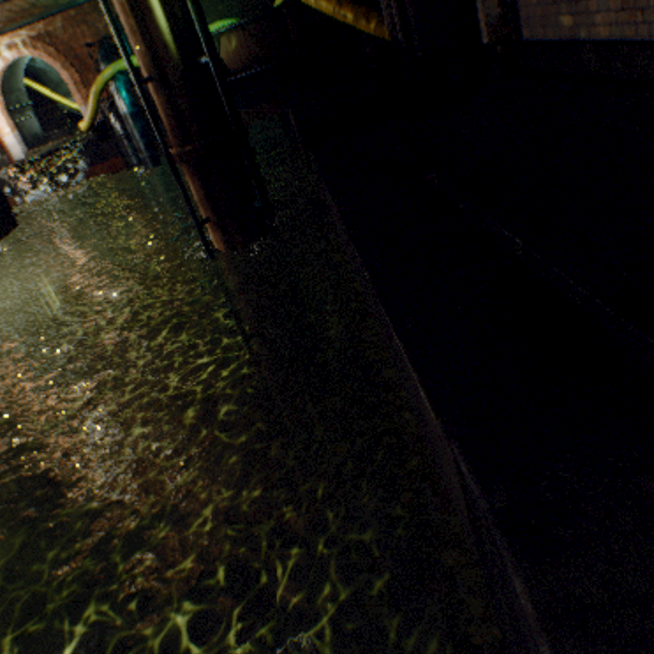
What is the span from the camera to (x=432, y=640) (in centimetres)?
628

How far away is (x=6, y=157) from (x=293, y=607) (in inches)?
925

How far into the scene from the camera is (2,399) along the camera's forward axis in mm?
14454

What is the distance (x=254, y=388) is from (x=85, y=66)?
58.1ft

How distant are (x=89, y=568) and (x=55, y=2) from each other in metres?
16.9

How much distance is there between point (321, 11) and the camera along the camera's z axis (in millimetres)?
12338

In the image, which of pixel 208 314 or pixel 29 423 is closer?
pixel 29 423

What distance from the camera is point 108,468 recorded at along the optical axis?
12.1 m

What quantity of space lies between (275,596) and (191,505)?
120 inches

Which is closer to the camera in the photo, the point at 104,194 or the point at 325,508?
the point at 325,508

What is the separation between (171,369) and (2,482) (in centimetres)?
492

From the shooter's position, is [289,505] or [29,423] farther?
[29,423]

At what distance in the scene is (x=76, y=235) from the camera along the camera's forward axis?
23667mm

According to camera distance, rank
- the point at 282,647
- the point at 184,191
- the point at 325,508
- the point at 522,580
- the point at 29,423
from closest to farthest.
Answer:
the point at 522,580, the point at 282,647, the point at 184,191, the point at 325,508, the point at 29,423

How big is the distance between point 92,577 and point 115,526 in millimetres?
1276

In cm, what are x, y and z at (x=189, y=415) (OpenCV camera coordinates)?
(-323, 203, 1284)

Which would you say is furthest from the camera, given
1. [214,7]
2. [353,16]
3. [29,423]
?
[214,7]

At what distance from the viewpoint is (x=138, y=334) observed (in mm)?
17672

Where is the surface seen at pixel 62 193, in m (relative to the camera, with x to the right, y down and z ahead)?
(-11.13, -5.60, 22.81)

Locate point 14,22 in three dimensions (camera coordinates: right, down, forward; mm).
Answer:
(-10093, -9806, 17412)

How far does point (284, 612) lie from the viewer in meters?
7.63

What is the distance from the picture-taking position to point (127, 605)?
28.2 ft

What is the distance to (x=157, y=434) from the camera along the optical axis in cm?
1265
